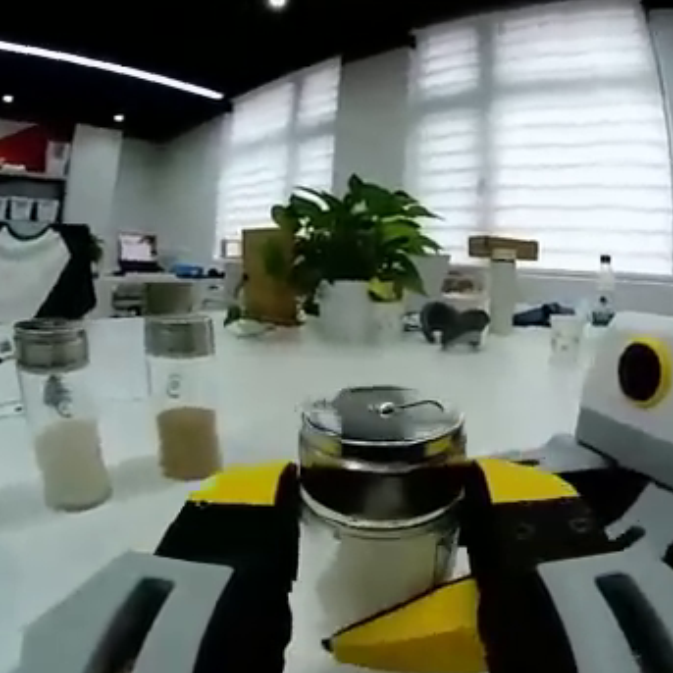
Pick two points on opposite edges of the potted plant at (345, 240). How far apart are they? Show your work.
Real span ≈ 35.2 cm
Endpoints: (296, 191), (402, 297)
Span in pixels = sqrt((402 - 296)^2 + (297 - 191)^2) = 150 px
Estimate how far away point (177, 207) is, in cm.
457.3
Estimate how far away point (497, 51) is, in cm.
234.4
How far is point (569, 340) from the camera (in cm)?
70.9
